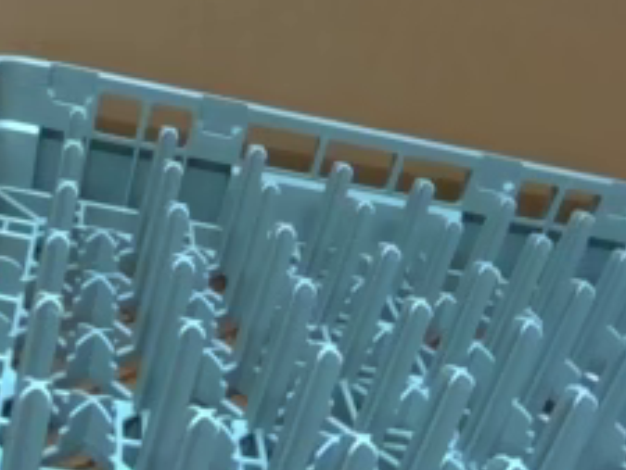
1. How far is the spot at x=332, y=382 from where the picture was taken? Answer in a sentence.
Along the camera's viewing axis, the spot at x=332, y=382 is 35.0 cm out.
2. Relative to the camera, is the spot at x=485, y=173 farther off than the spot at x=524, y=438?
Yes
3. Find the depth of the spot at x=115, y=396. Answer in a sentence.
Judging by eye, the spot at x=115, y=396 is 40.9 cm from the camera.
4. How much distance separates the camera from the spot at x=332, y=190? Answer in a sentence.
The spot at x=332, y=190 sits 56.6 cm from the camera.
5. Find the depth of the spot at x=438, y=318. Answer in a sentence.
The spot at x=438, y=318 has a depth from the camera of 55.2 cm.
